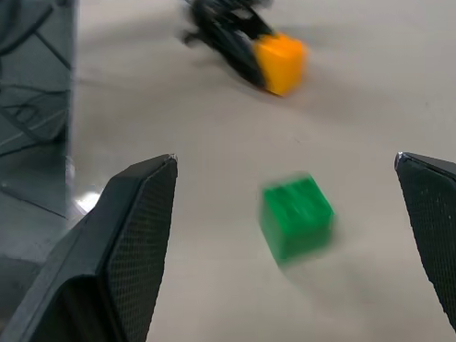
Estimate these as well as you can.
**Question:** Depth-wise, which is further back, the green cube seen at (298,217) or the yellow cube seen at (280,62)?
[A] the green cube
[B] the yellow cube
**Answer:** [B] the yellow cube

